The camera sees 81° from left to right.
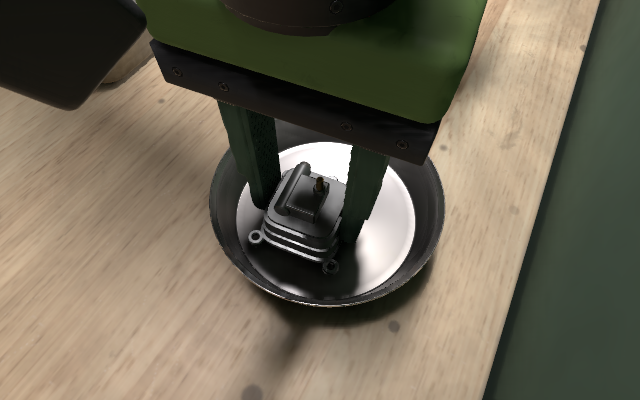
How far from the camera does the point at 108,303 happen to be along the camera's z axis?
0.244 meters

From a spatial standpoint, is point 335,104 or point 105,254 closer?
point 335,104

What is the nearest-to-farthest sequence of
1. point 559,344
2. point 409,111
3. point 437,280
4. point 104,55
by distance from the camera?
point 104,55 < point 409,111 < point 559,344 < point 437,280

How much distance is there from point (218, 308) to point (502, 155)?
251mm

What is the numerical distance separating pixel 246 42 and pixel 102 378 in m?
0.212

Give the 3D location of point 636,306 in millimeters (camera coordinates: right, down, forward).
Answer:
(116, 39, 138)

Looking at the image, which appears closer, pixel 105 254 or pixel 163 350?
pixel 163 350

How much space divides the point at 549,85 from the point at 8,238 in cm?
46.5

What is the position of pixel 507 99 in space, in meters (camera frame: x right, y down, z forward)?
(0.172, -0.092, 0.345)

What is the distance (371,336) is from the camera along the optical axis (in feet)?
0.775

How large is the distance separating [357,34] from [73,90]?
0.234 feet

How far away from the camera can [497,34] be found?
394 millimetres

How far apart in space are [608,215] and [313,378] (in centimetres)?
18.1

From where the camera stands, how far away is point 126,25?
0.065 meters

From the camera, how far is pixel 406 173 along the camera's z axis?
0.909ft

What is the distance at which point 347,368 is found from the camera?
8.92 inches

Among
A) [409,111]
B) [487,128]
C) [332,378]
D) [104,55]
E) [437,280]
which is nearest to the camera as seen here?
[104,55]

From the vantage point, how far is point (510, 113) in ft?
1.104

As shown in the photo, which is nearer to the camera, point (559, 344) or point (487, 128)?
point (559, 344)

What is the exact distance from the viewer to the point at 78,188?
28.8cm

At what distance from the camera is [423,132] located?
12.4 cm

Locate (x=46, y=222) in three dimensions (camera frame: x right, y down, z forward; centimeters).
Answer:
(-19.7, 1.6, 27.2)

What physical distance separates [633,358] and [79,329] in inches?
10.97
